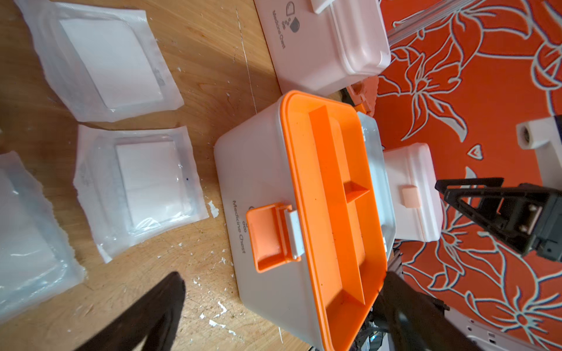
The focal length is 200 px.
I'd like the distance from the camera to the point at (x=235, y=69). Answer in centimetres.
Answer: Its depth is about 29.1 cm.
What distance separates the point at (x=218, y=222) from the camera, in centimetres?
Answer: That's 23.9 cm.
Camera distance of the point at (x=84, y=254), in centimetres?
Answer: Estimated at 15.6 cm.
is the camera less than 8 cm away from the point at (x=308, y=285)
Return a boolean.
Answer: false
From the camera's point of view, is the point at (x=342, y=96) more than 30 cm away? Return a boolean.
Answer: true
